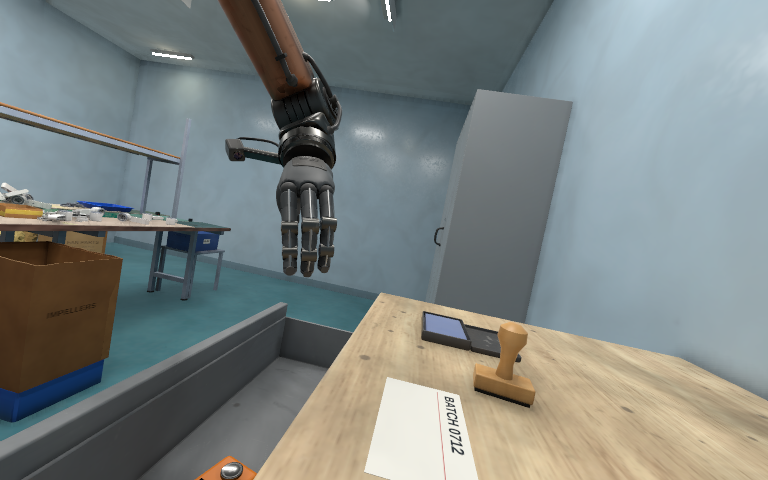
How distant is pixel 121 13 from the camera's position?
332.6 centimetres

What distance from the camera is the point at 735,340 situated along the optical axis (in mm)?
537

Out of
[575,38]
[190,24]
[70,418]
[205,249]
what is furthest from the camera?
[190,24]

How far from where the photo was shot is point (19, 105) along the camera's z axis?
3.34 meters

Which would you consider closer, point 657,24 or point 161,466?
point 161,466

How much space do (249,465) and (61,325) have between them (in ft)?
5.08

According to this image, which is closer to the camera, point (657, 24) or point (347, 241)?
point (657, 24)

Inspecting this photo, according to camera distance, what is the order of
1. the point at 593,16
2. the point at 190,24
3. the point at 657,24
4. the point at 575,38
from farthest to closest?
the point at 190,24, the point at 575,38, the point at 593,16, the point at 657,24

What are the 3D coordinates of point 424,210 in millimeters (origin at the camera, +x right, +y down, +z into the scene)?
(546, -397, 4055)

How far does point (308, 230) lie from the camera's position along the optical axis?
248 mm

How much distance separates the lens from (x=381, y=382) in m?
0.31

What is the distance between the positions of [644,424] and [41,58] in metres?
5.70

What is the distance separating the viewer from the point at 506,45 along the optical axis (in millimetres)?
2643

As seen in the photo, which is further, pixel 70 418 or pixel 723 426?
pixel 723 426

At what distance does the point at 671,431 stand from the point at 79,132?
272.2 centimetres

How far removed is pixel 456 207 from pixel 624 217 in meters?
0.71

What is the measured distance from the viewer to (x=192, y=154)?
4.46 meters

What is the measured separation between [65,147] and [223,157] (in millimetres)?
1795

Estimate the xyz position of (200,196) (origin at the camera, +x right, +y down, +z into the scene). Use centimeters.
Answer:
(-271.9, -64.5, 446.1)

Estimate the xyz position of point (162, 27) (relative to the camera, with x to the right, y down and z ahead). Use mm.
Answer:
(-2545, -2442, 3459)

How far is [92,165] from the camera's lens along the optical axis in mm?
4165

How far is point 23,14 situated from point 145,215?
3.23m

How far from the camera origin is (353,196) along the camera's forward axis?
164.24 inches
